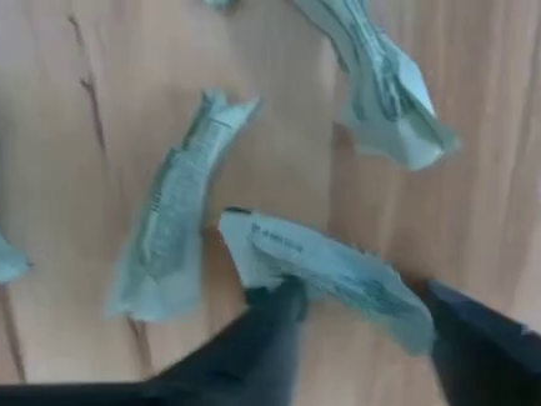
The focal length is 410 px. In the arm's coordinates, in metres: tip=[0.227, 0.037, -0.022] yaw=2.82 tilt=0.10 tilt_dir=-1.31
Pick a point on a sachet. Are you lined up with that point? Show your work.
Sachet: at (295, 250)
Spot straight below the gripper: (365, 295)
Gap right in the picture ≈ -0.016 m
Gap up in the picture ≈ 0.018 m
Picture right, in the arm's axes = (cos(yaw), sin(yaw)) = (cos(2.82), sin(2.82)) = (-0.949, 0.316)
Picture up, in the arm's axes = (-sin(yaw), cos(yaw)) = (-0.316, -0.949)
Move = gap right × picture right + gap up × picture up = -0.016 × (-0.949, 0.316) + 0.018 × (-0.316, -0.949) = (0.009, -0.022) m
Target = tip + move = (0.227, 0.037) + (0.009, -0.022) = (0.236, 0.015) m
Distance to move = √(0.009² + (-0.022)²) = 0.024 m
Lined up (within 0.02 m)? 0.024 ≥ 0.02, so no
